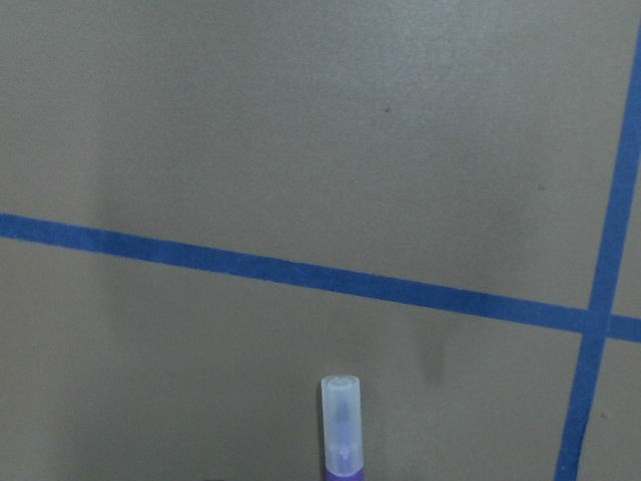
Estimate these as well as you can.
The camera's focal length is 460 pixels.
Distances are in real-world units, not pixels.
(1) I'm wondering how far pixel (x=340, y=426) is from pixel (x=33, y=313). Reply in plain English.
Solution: The segment joining pixel (x=33, y=313) and pixel (x=340, y=426) has a length of 5.3 in.
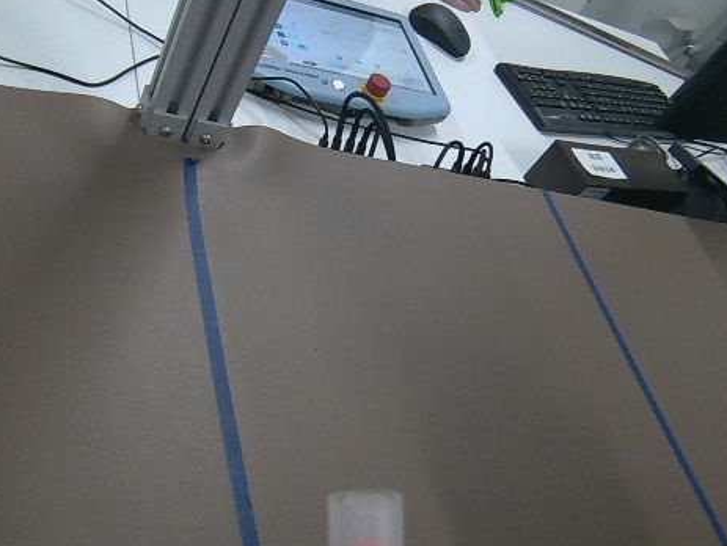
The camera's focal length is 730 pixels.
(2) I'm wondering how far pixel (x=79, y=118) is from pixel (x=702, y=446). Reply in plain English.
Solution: The segment joining pixel (x=702, y=446) and pixel (x=79, y=118) has a length of 22.7 in.
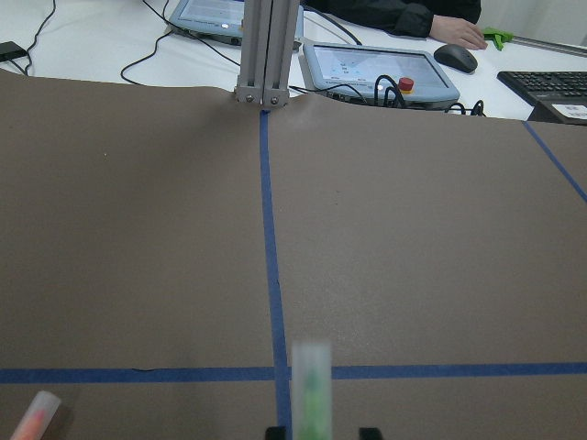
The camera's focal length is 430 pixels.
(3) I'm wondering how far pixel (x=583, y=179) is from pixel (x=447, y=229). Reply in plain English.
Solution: The segment joining pixel (x=447, y=229) and pixel (x=583, y=179) has a length of 9.9 in.
